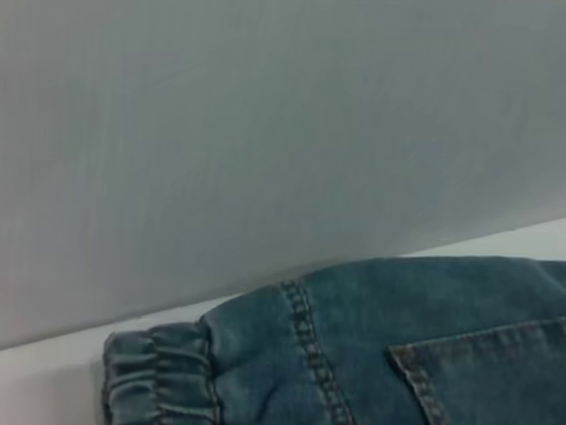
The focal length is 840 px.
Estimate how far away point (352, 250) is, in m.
0.418
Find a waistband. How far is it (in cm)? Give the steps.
Pixel: (163, 388)
Edge pixels: (102, 385), (213, 385)
Size in the image = 213 - 102 = 111 px
True size ~ 4.6 cm
Depth = focal length * true size / size in the image = 840 * 4.6 / 111 = 34.8 cm
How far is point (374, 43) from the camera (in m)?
0.325
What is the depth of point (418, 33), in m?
0.331
